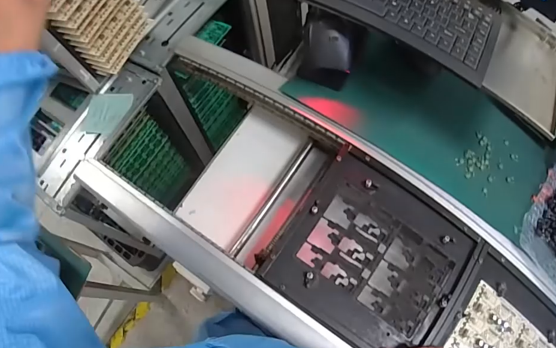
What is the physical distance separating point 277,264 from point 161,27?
546mm

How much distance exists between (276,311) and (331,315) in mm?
75

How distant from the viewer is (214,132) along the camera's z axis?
106.0 cm

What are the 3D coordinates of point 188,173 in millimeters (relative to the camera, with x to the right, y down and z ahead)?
(-261, -3, 1061)

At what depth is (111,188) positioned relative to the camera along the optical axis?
54.4 cm

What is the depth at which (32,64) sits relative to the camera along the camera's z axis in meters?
0.294

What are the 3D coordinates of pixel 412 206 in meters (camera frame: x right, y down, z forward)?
(0.198, 0.040, 0.513)

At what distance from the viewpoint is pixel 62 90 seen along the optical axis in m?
0.715

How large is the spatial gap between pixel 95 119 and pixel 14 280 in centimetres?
46.5

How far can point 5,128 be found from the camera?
11.19 inches

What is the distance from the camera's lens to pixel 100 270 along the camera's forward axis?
1.203 m

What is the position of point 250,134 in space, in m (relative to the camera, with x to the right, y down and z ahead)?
(-0.048, -0.072, 0.676)

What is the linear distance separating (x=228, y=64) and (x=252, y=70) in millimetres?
42

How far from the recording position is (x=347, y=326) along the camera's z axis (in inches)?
18.23

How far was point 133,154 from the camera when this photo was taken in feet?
2.736

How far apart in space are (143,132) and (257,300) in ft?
1.741

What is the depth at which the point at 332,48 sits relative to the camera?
0.489 metres
